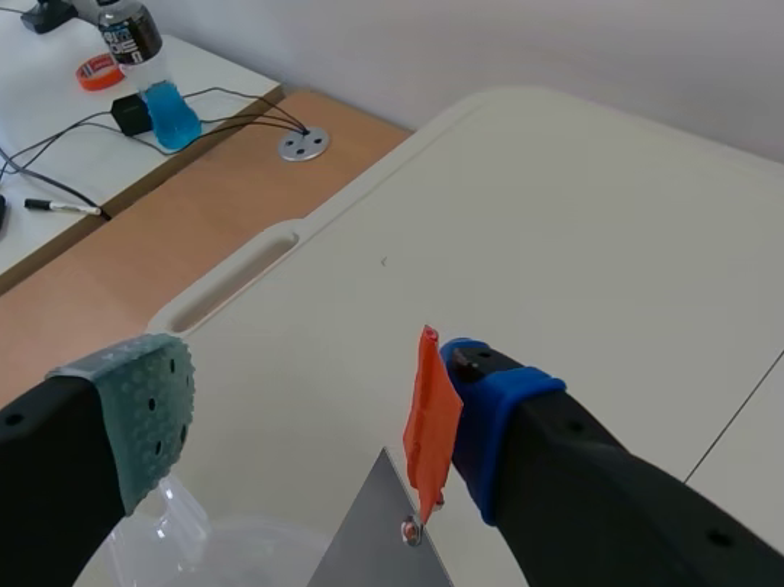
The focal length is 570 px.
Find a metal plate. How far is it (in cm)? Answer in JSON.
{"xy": [296, 148], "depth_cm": 81.8}
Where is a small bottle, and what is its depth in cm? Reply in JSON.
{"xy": [132, 36], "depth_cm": 72.3}
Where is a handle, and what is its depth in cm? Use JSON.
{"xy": [248, 264], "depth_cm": 38.9}
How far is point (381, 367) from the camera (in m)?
0.32
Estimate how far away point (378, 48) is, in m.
0.73
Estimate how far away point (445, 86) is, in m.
0.70
